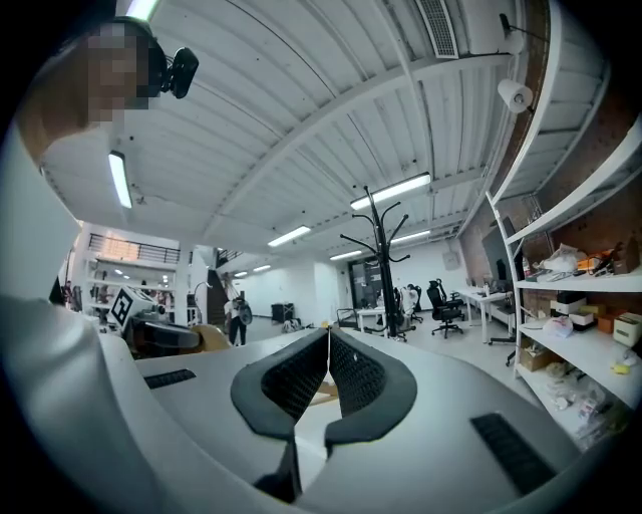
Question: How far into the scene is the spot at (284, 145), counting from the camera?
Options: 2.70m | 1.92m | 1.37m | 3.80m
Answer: 1.37m

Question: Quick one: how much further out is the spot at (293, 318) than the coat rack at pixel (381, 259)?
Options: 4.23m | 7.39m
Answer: 4.23m

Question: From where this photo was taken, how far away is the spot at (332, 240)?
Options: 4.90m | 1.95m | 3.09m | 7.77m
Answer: 4.90m

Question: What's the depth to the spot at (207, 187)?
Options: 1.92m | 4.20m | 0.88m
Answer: 1.92m

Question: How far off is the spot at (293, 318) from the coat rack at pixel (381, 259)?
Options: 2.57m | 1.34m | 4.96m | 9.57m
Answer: 4.96m

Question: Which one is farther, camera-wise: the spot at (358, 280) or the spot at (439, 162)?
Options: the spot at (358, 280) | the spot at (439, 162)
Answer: the spot at (358, 280)

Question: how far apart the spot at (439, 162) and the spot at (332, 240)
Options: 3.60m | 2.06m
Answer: 3.60m

